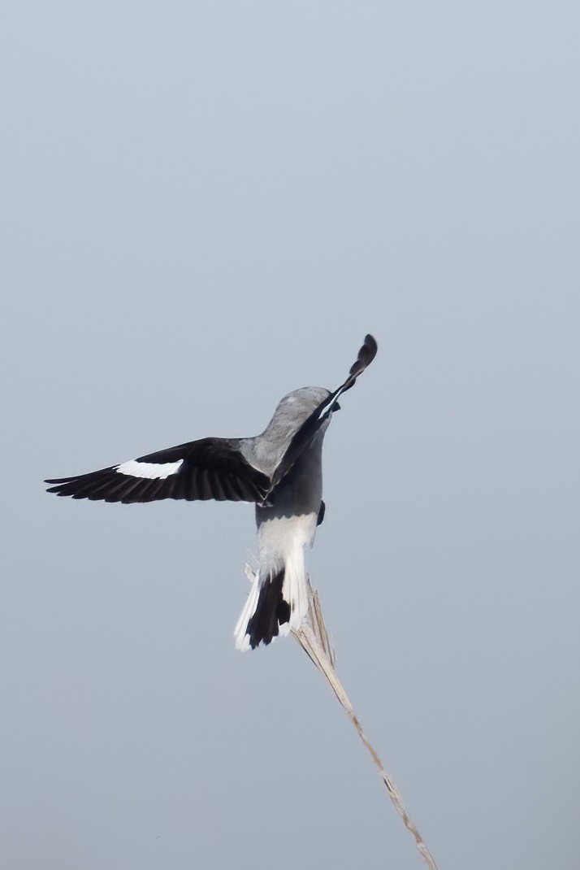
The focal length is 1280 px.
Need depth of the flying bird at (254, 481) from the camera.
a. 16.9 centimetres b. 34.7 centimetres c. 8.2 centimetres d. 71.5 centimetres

d. 71.5 centimetres

